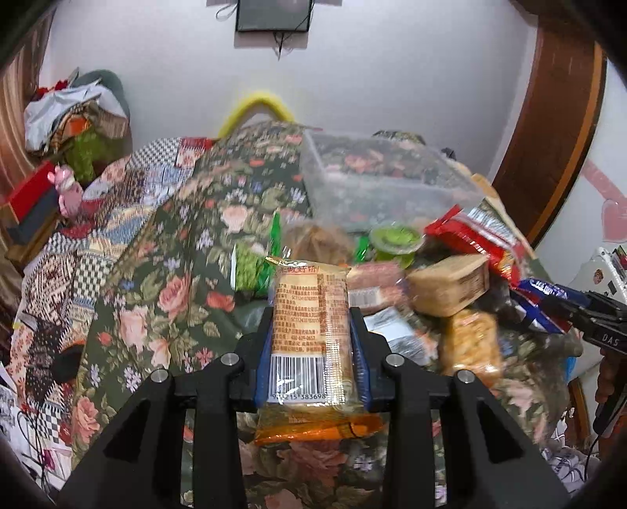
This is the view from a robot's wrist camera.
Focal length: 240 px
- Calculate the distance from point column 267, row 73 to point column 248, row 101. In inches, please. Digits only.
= 8.3
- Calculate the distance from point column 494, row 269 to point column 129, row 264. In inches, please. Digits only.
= 18.9
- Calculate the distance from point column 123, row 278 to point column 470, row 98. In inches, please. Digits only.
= 86.0
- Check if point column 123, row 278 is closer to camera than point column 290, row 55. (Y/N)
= Y
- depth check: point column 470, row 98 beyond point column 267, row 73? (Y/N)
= Y
